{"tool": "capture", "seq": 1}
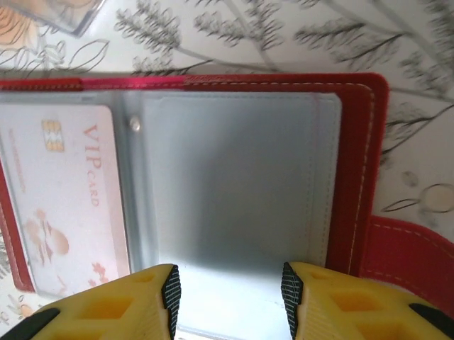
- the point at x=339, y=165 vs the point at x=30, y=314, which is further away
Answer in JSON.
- {"estimate": "point at x=30, y=314"}
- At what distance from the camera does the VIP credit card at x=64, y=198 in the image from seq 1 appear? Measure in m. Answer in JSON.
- {"estimate_m": 0.110}
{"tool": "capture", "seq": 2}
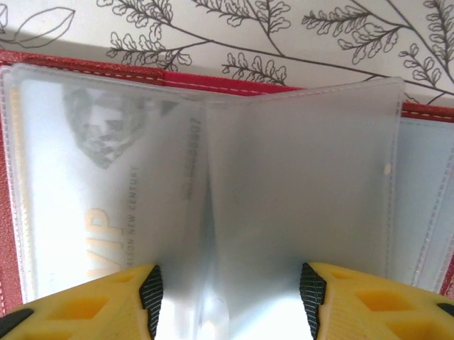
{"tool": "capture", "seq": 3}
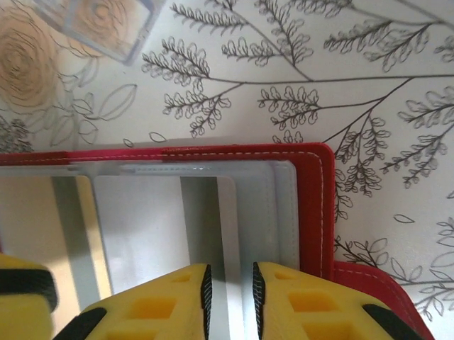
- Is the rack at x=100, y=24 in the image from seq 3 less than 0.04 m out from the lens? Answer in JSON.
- {"estimate": false}
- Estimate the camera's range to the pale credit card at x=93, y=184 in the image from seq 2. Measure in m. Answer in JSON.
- {"estimate_m": 0.084}
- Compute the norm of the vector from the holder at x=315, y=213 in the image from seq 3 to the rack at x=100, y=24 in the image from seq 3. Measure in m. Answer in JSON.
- {"estimate_m": 0.100}
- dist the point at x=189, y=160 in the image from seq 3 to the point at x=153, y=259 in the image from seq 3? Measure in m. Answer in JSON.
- {"estimate_m": 0.040}
